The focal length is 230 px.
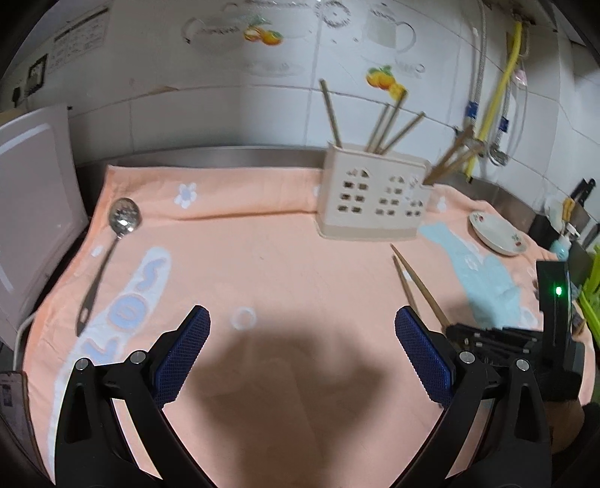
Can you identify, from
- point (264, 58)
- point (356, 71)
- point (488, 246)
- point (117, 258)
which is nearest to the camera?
point (117, 258)

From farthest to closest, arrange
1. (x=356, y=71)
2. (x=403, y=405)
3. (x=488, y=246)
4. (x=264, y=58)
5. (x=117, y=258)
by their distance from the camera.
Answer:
1. (x=488, y=246)
2. (x=356, y=71)
3. (x=264, y=58)
4. (x=117, y=258)
5. (x=403, y=405)

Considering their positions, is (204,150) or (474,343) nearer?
(474,343)

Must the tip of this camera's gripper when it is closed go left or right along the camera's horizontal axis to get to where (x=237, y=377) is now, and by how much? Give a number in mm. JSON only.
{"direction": "left", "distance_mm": 56}

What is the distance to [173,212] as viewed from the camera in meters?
0.352

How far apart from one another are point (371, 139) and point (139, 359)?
472mm

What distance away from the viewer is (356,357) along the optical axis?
0.201m

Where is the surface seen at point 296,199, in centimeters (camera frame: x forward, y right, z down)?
(39.8, -1.0, -7.6)

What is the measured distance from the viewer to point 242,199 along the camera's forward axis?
37.4 cm

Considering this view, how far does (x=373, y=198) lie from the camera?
1.088 feet

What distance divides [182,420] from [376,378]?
0.577 feet

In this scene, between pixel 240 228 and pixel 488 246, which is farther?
pixel 488 246

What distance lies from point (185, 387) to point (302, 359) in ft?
0.364

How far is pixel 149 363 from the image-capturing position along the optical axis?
61 mm

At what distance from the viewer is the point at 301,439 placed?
131mm

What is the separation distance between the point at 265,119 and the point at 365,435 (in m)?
0.446

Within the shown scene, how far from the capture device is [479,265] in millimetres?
355

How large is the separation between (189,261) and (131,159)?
23.2 centimetres

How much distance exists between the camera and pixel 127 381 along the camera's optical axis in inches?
1.88

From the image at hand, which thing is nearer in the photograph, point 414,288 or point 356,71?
point 414,288

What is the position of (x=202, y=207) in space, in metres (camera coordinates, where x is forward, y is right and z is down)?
(0.364, -0.169, -0.060)

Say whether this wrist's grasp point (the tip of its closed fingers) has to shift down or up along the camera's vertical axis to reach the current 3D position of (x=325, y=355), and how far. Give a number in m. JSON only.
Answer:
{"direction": "down", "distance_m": 0.072}

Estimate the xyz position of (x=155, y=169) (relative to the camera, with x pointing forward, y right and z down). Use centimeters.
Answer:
(32.2, -25.0, -12.6)

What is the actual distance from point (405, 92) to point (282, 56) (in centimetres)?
24.3

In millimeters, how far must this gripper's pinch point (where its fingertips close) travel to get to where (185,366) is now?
74

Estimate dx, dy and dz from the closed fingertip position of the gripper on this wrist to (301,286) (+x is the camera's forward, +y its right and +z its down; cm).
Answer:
(14.3, 0.0, 1.7)

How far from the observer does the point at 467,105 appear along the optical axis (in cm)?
38.1
